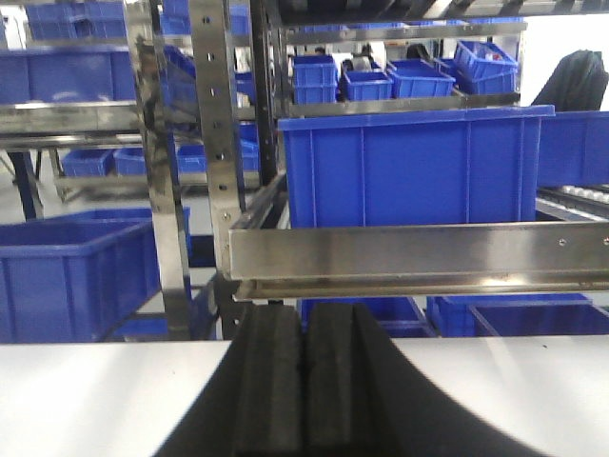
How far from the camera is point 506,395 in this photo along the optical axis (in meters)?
0.58

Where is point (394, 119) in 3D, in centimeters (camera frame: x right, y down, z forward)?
(11.5, -11.9, 59.7)

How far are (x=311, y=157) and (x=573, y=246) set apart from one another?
37.2 cm

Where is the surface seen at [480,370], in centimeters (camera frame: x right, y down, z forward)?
(23.2, 20.7, 62.1)

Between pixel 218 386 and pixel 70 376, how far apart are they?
2.119 feet

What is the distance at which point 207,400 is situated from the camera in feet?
0.26

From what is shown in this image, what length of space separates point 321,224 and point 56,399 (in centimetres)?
39.7

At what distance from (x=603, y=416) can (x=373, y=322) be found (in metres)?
0.59

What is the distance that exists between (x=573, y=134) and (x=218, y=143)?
85.4cm

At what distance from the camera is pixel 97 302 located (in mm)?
797

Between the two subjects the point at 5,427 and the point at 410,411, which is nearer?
the point at 410,411

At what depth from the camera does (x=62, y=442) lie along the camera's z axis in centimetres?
52.0

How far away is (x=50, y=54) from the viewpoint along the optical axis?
1.05m

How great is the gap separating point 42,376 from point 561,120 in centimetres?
113.1

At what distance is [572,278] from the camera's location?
26.56 inches

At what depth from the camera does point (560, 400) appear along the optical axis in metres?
0.57

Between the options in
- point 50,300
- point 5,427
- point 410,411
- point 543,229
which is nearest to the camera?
point 410,411

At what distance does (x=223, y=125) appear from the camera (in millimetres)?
714

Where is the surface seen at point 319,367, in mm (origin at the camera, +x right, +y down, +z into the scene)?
(3, 29, 88)

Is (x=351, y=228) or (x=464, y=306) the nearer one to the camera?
(x=351, y=228)

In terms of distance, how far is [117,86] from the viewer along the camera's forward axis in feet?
3.53

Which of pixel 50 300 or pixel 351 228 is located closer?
pixel 351 228

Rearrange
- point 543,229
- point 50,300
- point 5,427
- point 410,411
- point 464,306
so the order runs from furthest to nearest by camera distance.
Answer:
1. point 464,306
2. point 50,300
3. point 543,229
4. point 5,427
5. point 410,411
